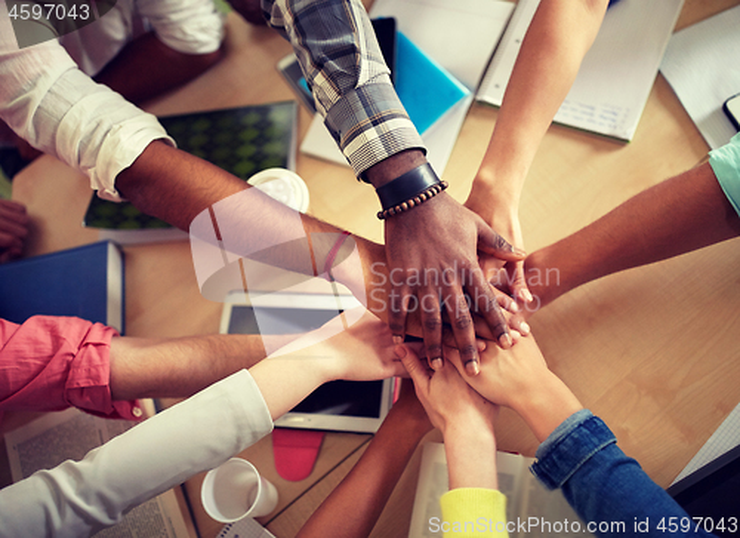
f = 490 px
**Which is farther away in this picture, the notebook located at [216, 147] or the white paper cup located at [237, 492]?**
It's the notebook.

**Depth reading at the white tablet?**
It's about 0.610 meters away.

**Is the camera more than 0.71 meters away from the spot at pixel [668, 331]?**
no

**Say whether the spot at pixel [153, 260] is located less than 1 meter from the camera that shot this.**
yes

**If you stretched a string from the beaded bracelet located at [409, 190] straight to the white paper cup located at [237, 492], how long would it be?**
The distance is about 0.384 meters.

